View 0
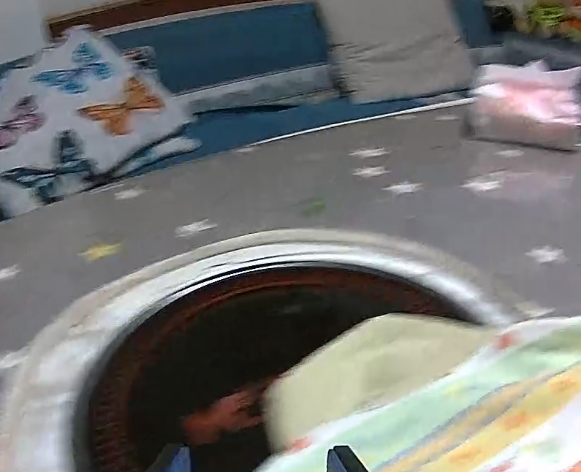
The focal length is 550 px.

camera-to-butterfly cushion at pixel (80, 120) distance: 53.6 inches
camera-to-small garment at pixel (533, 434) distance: 7.9 inches
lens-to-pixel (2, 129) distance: 50.8 inches
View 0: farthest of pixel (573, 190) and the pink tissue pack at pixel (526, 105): the pink tissue pack at pixel (526, 105)
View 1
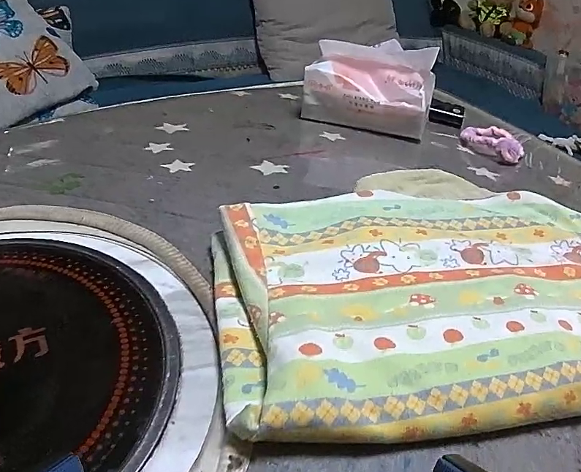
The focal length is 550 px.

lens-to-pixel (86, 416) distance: 8.3 inches
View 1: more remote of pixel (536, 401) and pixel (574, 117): pixel (574, 117)
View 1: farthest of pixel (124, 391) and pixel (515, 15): pixel (515, 15)
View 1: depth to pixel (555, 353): 9.1 inches
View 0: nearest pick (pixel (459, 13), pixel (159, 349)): pixel (159, 349)
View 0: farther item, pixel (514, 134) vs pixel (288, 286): pixel (514, 134)
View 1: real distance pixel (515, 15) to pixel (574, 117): 24.5 inches
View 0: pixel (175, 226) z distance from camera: 16.7 inches
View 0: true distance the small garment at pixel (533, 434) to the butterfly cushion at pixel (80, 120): 54.8 inches
